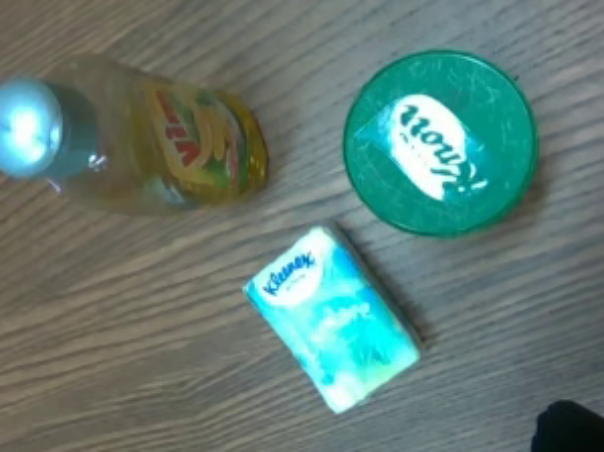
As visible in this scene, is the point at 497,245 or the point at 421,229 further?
the point at 497,245

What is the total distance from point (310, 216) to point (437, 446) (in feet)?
0.41

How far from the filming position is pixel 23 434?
0.39 m

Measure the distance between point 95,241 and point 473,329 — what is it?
0.21m

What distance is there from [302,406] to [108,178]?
0.18 metres

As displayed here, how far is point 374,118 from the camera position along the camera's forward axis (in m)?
0.24

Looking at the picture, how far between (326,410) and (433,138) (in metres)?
0.17

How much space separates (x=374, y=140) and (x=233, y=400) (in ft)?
0.59

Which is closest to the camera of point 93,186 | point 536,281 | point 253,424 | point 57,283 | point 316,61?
point 93,186

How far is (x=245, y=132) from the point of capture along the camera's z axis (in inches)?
12.51

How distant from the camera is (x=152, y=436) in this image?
1.205ft

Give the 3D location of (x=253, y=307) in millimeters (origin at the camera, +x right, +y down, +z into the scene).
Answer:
(-26, 42, 345)

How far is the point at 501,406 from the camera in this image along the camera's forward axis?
0.31 metres

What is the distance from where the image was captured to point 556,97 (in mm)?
297

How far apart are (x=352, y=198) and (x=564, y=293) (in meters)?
0.10

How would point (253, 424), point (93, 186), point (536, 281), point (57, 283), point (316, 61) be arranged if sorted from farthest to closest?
point (57, 283)
point (253, 424)
point (316, 61)
point (536, 281)
point (93, 186)

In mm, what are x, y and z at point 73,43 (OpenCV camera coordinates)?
(-134, -107, 367)

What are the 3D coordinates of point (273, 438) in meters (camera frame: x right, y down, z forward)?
(-0.016, 0.110, 0.346)

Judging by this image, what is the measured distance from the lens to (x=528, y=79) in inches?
11.81

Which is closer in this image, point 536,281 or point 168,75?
point 536,281

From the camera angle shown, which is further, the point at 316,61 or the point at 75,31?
the point at 75,31

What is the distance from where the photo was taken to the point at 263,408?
13.63 inches

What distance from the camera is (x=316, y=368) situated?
0.31 meters
